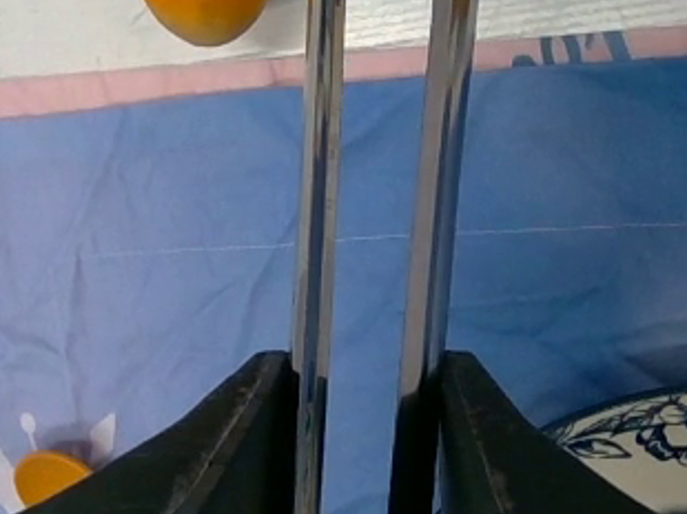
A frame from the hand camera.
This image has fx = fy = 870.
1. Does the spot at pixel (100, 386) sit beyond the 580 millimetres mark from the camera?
no
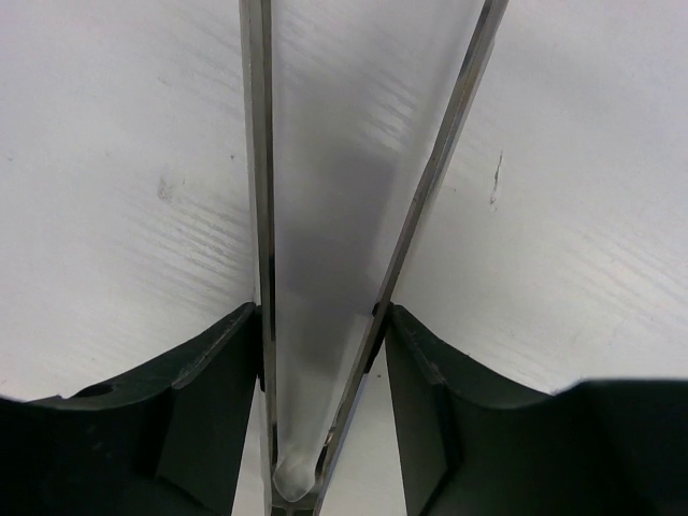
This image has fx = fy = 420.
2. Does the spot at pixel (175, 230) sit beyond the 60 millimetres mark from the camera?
yes
